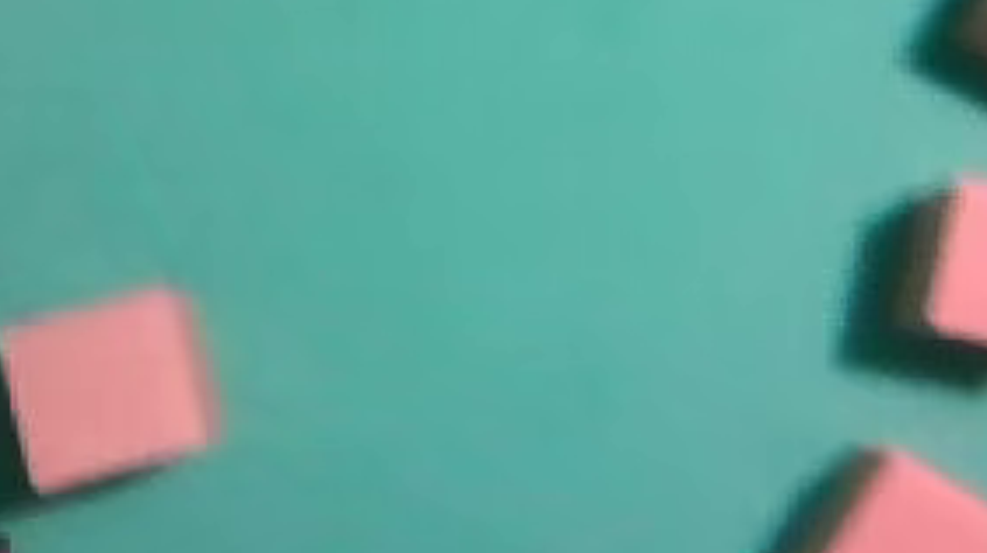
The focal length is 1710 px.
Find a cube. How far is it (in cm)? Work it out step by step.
Position in the image: (110, 386)
Edges: (16, 413), (205, 362)
Size in pixels = √((205 - 16)² + (413 - 362)²) = 196 px
Actual size ≈ 3.4 cm
Distance = focal length × actual size / size in pixels = 1710 × 3.4 / 196 = 29.7 cm
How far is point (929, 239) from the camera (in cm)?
33.7
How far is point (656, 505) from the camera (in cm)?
34.4
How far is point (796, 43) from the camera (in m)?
0.357
